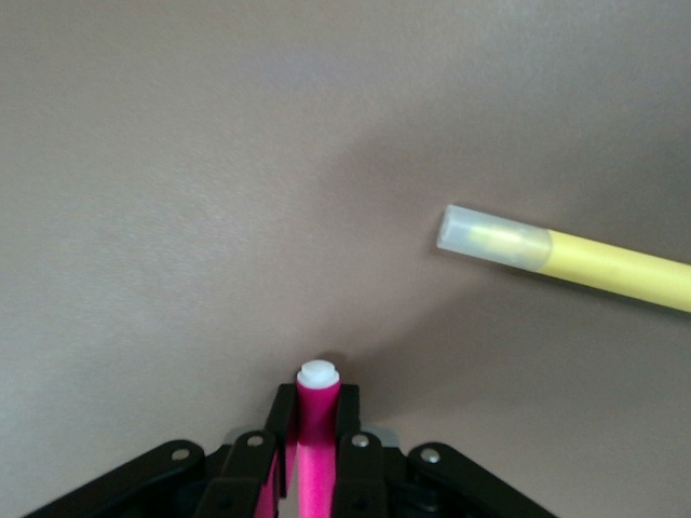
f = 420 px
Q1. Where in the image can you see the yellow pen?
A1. <573, 256>

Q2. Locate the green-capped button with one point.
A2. Not visible.

